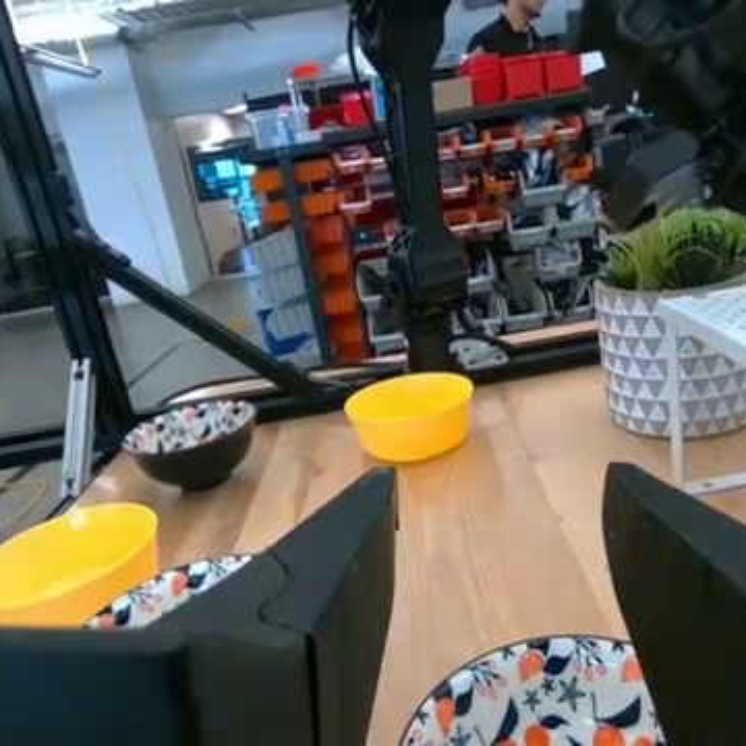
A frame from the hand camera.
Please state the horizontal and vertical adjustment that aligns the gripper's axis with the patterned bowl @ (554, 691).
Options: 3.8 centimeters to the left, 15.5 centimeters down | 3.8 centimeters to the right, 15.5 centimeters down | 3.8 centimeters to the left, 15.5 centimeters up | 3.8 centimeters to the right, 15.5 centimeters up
3.8 centimeters to the right, 15.5 centimeters down
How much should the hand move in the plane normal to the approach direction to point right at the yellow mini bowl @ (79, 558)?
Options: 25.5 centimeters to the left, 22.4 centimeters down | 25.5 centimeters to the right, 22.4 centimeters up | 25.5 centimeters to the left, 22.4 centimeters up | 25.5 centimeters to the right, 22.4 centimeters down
25.5 centimeters to the left, 22.4 centimeters down
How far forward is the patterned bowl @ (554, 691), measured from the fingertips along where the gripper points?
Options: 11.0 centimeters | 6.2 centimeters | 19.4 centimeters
11.0 centimeters
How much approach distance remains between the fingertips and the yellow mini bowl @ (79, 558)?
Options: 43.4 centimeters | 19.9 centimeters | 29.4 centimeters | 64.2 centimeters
29.4 centimeters
